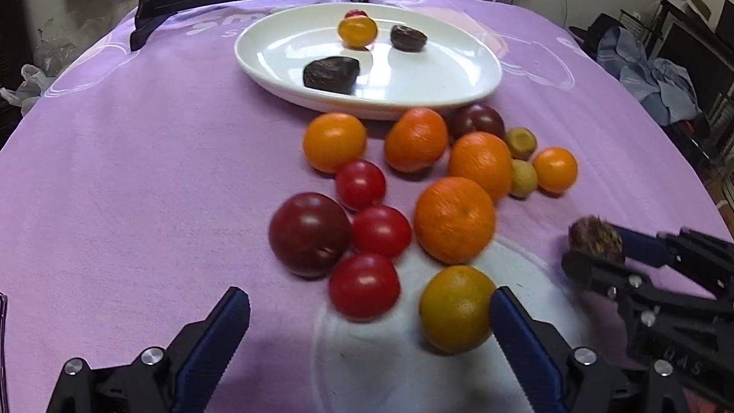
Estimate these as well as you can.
[request] If you pan a magnifier downward starting at the photo's top edge, which of the orange fruit seen at (454,216) or the red cherry tomato seen at (362,288) does it pass over first?
[reply] the orange fruit
[request] Putting the dark round fruit seen at (309,232) and the orange fruit seen at (454,216) in a lunchbox without changing their sideways order in the image, on which side does the dark round fruit seen at (309,232) end up: right or left?
[reply] left
